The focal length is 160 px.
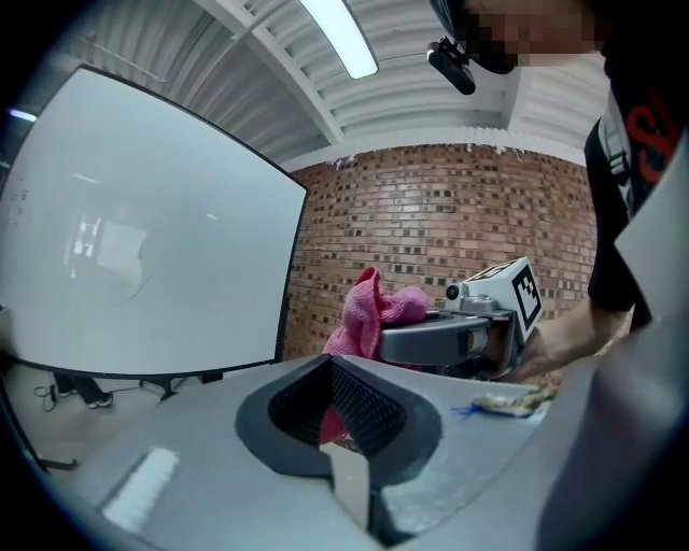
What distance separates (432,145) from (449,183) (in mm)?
443

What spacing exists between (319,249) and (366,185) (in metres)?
0.659

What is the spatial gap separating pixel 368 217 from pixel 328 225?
0.346 meters

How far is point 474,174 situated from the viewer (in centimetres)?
89.0

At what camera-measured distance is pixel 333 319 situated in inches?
45.18

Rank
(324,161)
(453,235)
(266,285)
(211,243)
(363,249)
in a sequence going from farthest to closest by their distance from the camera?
(324,161) > (363,249) > (453,235) > (266,285) > (211,243)

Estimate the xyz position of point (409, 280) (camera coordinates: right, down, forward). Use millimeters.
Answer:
(380, 37, 982)

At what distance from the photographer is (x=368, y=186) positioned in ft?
4.044

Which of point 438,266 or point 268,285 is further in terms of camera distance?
point 438,266

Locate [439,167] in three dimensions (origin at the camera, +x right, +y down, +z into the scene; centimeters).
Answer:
(68.7, -81.3, 100.7)

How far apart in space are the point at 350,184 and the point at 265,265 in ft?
3.551

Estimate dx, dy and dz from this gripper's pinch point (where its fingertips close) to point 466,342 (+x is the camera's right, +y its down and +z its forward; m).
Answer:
(0.084, 0.000, -0.004)

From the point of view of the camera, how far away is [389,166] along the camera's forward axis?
1190 mm

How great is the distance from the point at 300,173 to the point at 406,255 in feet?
5.019

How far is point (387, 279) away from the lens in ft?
3.425

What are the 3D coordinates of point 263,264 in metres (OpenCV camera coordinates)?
(-0.343, -0.041, 0.607)

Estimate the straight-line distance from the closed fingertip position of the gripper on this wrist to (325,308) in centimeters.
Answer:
111.3

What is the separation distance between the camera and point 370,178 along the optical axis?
4.073 ft

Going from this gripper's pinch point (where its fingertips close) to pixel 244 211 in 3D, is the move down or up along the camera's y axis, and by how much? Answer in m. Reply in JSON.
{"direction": "up", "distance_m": 0.285}

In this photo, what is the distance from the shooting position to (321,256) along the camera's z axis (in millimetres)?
1295

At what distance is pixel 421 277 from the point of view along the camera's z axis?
95.3cm

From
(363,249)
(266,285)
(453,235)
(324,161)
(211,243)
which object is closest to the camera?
(211,243)

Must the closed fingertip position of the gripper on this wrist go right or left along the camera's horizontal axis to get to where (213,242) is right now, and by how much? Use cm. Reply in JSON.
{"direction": "left", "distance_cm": 45.3}

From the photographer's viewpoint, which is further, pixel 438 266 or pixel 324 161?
pixel 324 161

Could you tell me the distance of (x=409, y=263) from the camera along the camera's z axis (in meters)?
1.000

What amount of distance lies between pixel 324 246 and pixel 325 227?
17.5 centimetres
